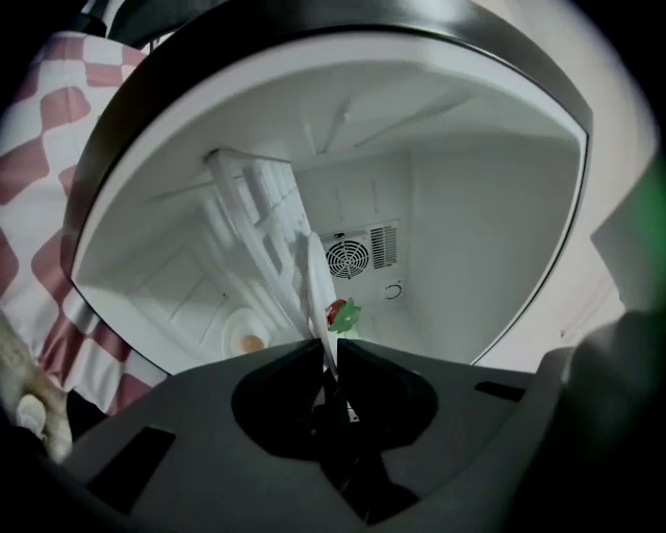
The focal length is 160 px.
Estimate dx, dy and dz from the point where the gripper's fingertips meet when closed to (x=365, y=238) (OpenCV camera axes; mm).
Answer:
(49, -96, 151)

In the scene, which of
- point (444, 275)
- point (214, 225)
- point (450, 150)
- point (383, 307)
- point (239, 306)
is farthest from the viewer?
point (383, 307)

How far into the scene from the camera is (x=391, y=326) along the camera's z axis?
1.075 ft

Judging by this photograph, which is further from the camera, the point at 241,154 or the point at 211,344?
the point at 211,344

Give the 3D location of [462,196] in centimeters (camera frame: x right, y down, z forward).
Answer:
(13.8, -7.2, 13.0)

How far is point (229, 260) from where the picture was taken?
267 millimetres

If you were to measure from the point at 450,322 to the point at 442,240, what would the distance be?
127 mm

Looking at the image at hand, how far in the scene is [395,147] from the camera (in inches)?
6.89

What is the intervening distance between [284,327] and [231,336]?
0.517 ft

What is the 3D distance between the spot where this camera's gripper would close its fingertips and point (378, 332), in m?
0.255

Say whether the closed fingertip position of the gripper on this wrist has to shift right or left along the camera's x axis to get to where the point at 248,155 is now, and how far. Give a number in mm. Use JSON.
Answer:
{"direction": "left", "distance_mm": 47}

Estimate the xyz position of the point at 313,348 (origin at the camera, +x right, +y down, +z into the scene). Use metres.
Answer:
(-0.012, 0.054, 0.092)

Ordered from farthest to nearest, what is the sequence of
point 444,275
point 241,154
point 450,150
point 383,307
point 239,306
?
point 383,307, point 239,306, point 444,275, point 450,150, point 241,154

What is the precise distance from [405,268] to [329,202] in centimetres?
20.2

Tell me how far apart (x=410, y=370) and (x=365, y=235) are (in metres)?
0.224

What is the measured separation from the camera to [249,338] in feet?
0.888

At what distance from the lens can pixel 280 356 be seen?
0.072 metres

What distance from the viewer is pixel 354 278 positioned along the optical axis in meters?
0.311

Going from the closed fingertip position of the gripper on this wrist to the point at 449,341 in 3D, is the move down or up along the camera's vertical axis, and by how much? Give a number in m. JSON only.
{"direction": "down", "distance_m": 0.076}

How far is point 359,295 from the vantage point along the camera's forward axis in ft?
1.121

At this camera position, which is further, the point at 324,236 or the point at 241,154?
the point at 324,236

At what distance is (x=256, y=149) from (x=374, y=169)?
7.60 inches

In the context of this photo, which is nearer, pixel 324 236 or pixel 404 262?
pixel 324 236

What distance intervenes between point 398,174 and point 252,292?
13.85 inches

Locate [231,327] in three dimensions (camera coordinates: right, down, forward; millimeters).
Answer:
(-190, 121, 256)

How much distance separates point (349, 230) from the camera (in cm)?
25.4

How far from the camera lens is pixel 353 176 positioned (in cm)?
20.7
